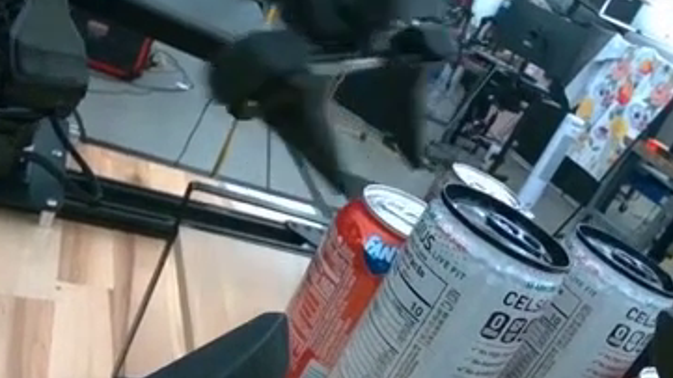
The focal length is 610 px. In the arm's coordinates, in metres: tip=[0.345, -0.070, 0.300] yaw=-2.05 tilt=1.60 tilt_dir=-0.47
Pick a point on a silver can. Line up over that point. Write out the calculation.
Silver can: at (474, 280)
Where the gripper would land: below the image
Gap right in the image ~ 0.020 m
Gap up in the image ~ 0.088 m
Image right, in the arm's axes = (cos(yaw), sin(yaw)) = (cos(-2.05), sin(-2.05)) = (-0.461, -0.887)
Image up, in the arm's axes = (-sin(yaw), cos(yaw)) = (0.887, -0.461)
Move = gap right * image right + gap up * image up = 0.020 * (-0.461, -0.887) + 0.088 * (0.887, -0.461) = (0.069, -0.058) m
Goal = tip + move = (0.345, -0.070) + (0.069, -0.058) = (0.414, -0.128) m
Length of the move = sqrt(0.069**2 + (-0.058)**2) = 0.090 m
Lined up before moving (within 0.02 m)? 0.090 >= 0.02, so no
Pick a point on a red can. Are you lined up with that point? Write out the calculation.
Red can: at (375, 222)
Where the gripper would land: below the image
Gap right in the image ~ -0.013 m
Gap up in the image ~ 0.152 m
Image right, in the arm's axes = (cos(yaw), sin(yaw)) = (cos(-2.05), sin(-2.05)) = (-0.461, -0.887)
Image up, in the arm's axes = (-sin(yaw), cos(yaw)) = (0.887, -0.461)
Move = gap right * image right + gap up * image up = -0.013 * (-0.461, -0.887) + 0.152 * (0.887, -0.461) = (0.141, -0.059) m
Goal = tip + move = (0.345, -0.070) + (0.141, -0.059) = (0.486, -0.129) m
Length of the move = sqrt(0.141**2 + (-0.059)**2) = 0.153 m
Lined up (within 0.02 m)? 0.153 >= 0.02, so no
